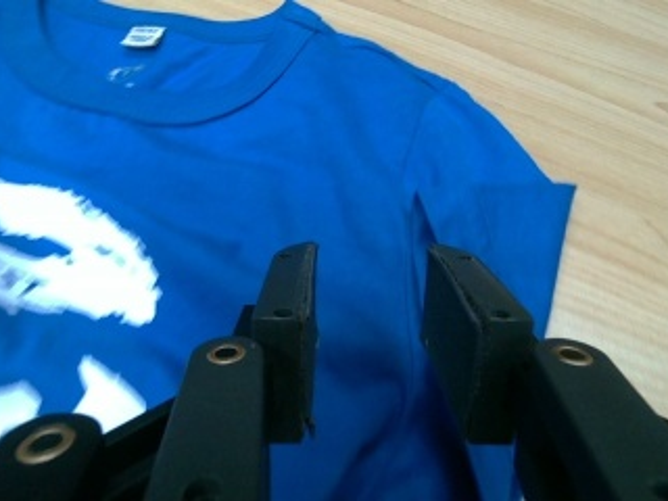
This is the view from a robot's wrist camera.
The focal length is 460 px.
camera-to-shirt at pixel (234, 165) distance: 0.157 meters
the surface at (497, 387) or the surface at (618, 468) farther away: the surface at (497, 387)
more distant: the surface at (78, 318) or the surface at (581, 36): the surface at (581, 36)
